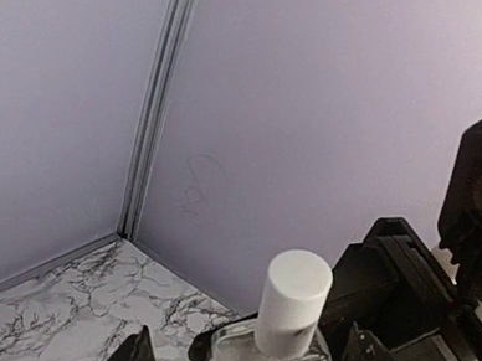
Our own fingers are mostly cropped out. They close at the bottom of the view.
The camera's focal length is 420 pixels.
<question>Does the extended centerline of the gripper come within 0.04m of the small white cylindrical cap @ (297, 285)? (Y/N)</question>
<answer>Y.</answer>
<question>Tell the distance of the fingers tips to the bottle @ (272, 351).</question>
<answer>0.015m.</answer>
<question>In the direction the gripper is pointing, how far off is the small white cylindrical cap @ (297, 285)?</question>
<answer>0.008m.</answer>
